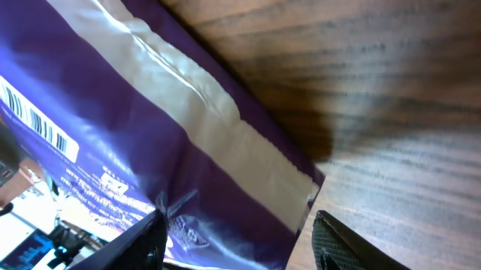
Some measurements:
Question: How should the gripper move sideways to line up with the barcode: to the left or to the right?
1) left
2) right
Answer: 1

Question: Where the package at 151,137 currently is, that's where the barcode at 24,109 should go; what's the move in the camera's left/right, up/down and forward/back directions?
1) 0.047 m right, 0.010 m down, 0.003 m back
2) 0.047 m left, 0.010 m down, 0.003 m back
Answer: 1

